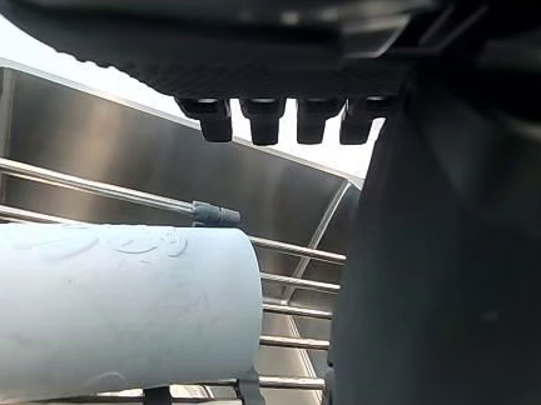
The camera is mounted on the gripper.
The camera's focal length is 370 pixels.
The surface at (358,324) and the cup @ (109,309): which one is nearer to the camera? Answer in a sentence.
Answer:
Of the surface at (358,324) and the cup @ (109,309), the lower depth value goes to the surface at (358,324).
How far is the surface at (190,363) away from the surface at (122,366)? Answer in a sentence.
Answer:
The straight-line distance between the surface at (190,363) and the surface at (122,366) is 1 inch.
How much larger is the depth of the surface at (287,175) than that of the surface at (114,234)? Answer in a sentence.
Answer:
Behind the surface at (114,234), at a greater camera distance, sits the surface at (287,175), by 11 inches.
